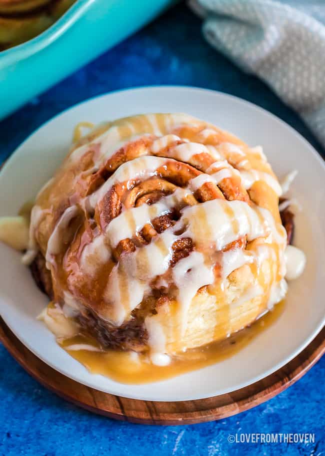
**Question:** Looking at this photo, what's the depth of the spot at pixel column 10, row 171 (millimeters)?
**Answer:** 393mm

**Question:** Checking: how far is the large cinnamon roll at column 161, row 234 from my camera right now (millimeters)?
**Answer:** 326mm

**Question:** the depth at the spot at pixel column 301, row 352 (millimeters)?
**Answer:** 349mm

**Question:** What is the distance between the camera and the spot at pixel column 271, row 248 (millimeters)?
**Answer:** 344mm

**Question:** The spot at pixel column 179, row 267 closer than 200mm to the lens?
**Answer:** nope

